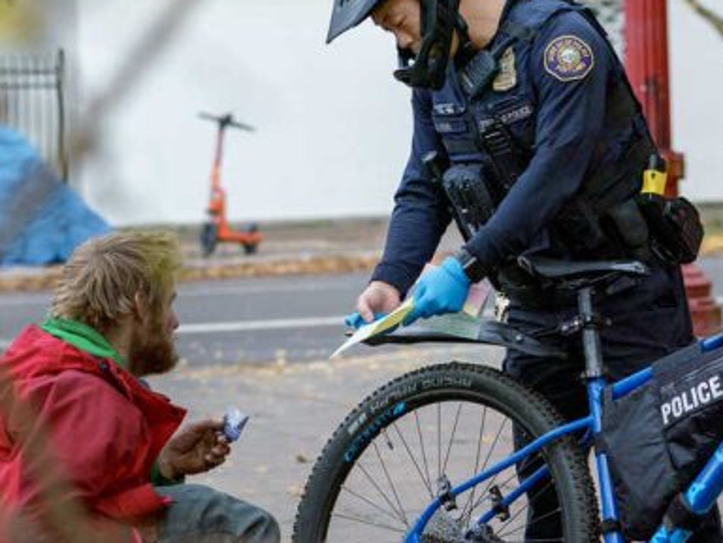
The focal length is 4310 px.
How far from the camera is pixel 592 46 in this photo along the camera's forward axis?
8656mm

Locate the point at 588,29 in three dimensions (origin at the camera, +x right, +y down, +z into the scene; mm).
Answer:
(459, -489, 8735)

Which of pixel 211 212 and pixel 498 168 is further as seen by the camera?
pixel 211 212

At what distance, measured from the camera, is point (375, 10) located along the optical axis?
8.51 m

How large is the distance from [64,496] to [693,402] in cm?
381

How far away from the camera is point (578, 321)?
345 inches

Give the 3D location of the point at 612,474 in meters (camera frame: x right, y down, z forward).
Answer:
(0.50, 0.40, 8.53)

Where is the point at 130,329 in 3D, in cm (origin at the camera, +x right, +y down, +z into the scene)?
(-45, 11, 839)

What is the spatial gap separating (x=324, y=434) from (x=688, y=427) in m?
10.3

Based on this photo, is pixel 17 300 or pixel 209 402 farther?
pixel 209 402

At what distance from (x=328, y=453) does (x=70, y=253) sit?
5.30m

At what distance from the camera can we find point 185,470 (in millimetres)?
8772

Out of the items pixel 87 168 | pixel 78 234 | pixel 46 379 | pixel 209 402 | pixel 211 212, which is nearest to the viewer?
pixel 87 168

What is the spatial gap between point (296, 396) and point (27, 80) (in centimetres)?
1914

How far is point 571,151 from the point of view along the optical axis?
28.0ft

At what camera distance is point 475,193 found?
9.00 metres

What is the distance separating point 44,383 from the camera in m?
7.75

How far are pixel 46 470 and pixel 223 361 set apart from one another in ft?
66.2

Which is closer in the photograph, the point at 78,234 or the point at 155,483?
the point at 78,234

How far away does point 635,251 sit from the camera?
890cm

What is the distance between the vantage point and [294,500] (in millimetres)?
15136

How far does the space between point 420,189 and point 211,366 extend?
15.2 metres

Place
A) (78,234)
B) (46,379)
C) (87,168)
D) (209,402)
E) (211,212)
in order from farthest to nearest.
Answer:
1. (211,212)
2. (209,402)
3. (46,379)
4. (78,234)
5. (87,168)
